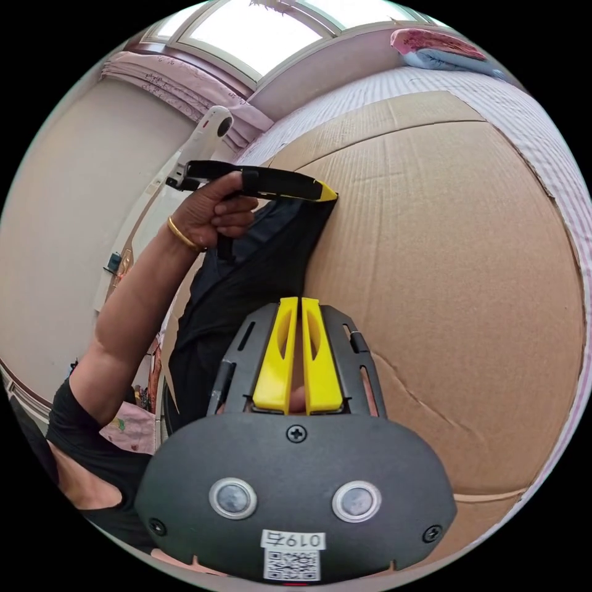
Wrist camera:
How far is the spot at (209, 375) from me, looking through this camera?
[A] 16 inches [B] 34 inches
[A] 16 inches
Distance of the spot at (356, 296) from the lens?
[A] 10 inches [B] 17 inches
[A] 10 inches
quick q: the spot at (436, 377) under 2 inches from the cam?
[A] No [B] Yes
[A] No
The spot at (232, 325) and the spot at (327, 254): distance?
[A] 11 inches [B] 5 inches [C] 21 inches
[A] 11 inches
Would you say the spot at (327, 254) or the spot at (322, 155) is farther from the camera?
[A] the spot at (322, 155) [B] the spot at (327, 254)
[A] the spot at (322, 155)
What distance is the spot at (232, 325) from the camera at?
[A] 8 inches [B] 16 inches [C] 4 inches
[B] 16 inches
